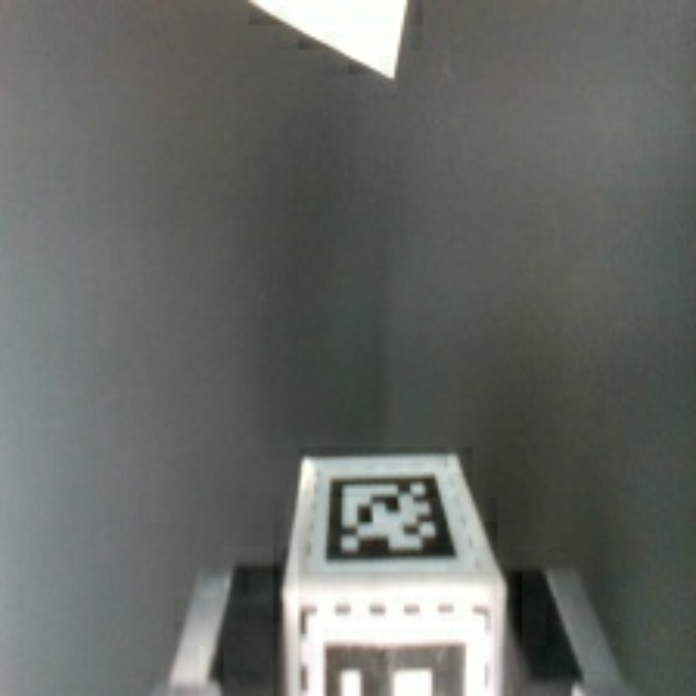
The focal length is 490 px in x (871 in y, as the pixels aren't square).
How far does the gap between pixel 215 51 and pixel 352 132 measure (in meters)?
0.033

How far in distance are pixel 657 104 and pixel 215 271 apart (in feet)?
0.360

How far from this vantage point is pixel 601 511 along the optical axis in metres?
0.132

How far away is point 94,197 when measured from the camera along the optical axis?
118 mm

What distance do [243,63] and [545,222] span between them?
76 millimetres

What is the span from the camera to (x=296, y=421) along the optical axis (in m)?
0.127

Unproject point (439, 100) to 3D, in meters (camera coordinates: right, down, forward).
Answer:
(0.021, -0.032, 0.117)

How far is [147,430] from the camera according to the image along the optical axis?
126mm

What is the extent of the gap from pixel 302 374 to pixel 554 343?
0.065 meters

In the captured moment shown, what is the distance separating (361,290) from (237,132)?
3.7 centimetres

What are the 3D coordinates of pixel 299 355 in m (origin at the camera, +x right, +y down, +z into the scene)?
(-0.014, 0.002, 0.125)

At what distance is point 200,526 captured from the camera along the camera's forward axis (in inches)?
5.10

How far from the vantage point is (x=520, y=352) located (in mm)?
126

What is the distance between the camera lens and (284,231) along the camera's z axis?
0.121 meters

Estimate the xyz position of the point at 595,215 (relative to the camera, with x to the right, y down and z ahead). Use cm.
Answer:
(6.0, -1.8, 12.2)

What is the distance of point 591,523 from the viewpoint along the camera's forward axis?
0.434 ft

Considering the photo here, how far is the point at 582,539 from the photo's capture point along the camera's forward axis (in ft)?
0.436

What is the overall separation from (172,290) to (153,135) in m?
0.021
